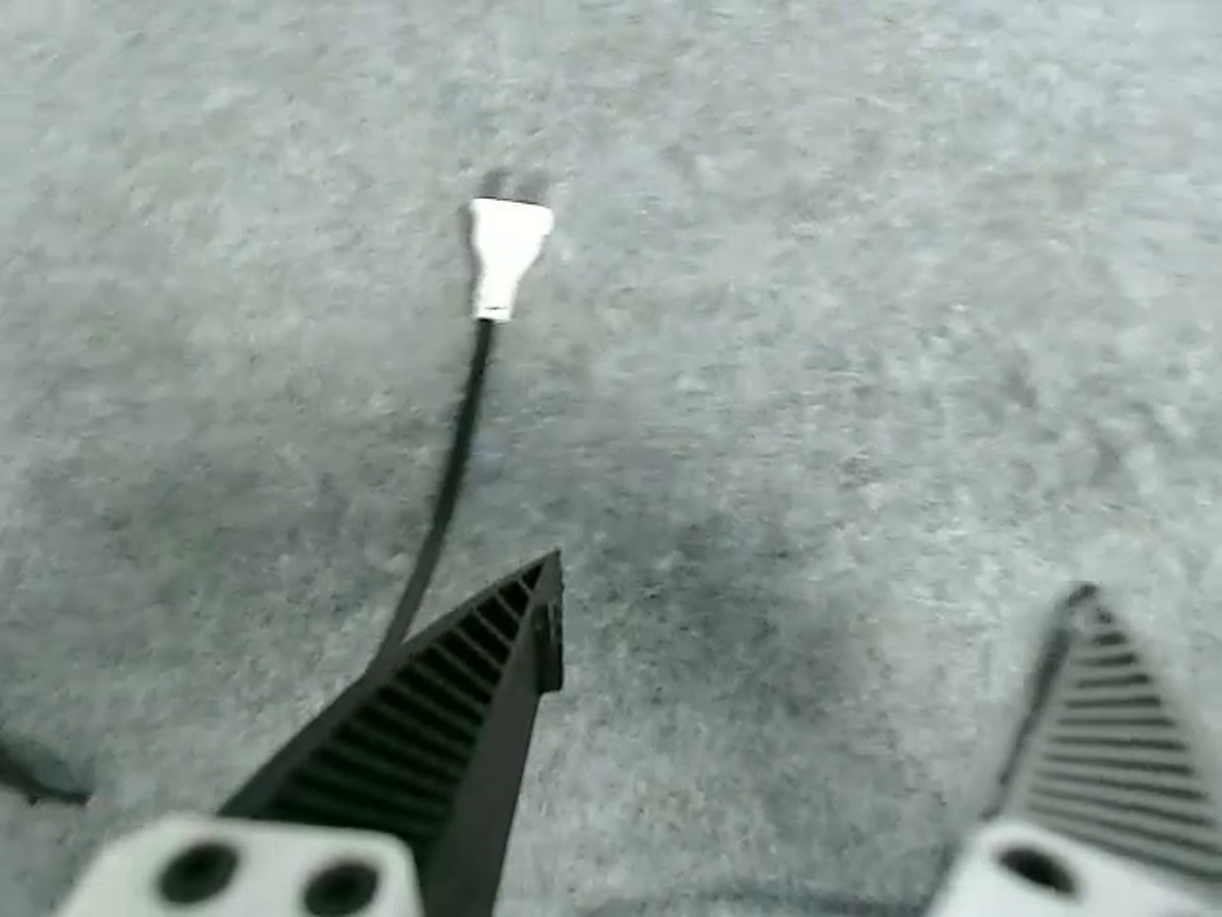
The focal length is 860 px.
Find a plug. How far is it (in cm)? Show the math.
Pixel: (506, 255)
Edges: (511, 201), (511, 312)
Apparent size = 312 − 201 = 111 px
Actual size ≈ 3.5 cm
Distance = focal length × actual size / apparent size = 860 × 3.5 / 111 = 27.1 cm
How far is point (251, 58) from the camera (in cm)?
31.5
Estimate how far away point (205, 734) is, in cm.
25.0
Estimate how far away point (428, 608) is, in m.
0.253
